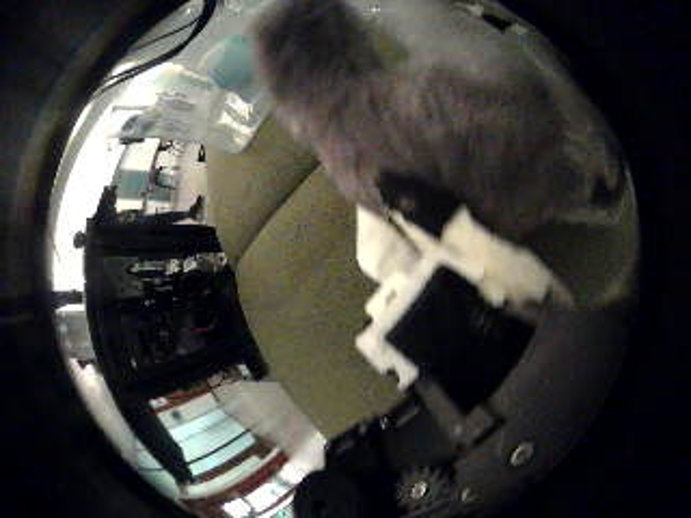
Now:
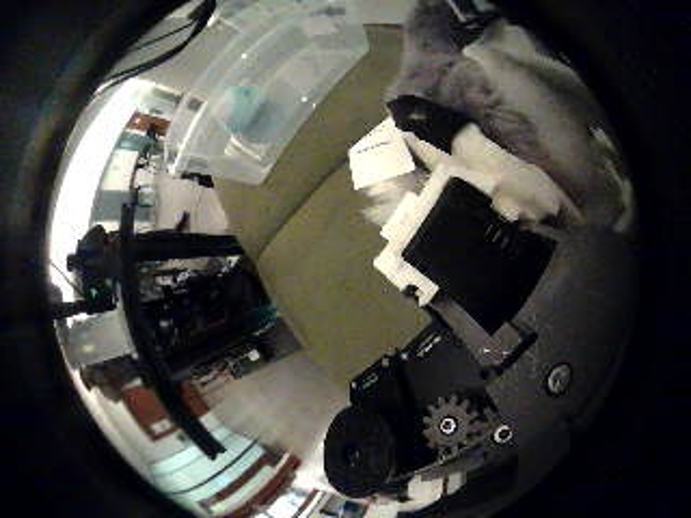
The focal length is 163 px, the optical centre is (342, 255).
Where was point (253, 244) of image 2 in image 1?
[230, 243]
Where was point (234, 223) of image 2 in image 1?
[214, 208]
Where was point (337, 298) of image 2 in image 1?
[350, 376]
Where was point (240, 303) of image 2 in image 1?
[230, 307]
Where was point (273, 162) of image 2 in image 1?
[263, 113]
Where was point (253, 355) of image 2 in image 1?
[243, 370]
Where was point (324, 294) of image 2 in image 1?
[326, 361]
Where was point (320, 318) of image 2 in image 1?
[316, 388]
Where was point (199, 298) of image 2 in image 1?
[187, 294]
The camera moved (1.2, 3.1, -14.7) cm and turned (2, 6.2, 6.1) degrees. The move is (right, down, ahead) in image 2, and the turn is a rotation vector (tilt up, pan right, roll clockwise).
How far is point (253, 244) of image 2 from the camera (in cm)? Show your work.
Match in image 1: (230, 243)
Lens distortion: too large to triangulate
Depth by eye ~ 34.0 cm
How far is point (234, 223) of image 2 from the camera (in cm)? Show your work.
Match in image 1: (214, 208)
Lens distortion: too large to triangulate
Depth by eye ~ 36.0 cm
